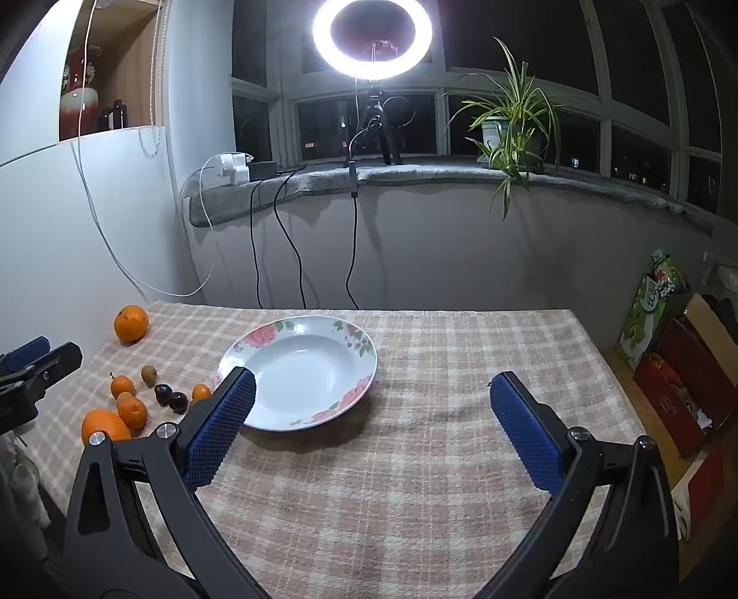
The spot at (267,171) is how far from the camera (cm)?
55.7 centimetres

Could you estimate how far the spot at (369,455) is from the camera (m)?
0.213 metres

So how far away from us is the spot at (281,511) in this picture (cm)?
16.2 centimetres

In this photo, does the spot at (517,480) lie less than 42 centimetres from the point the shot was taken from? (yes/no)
yes

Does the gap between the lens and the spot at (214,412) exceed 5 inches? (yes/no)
no

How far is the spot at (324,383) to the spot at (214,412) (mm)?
221 millimetres

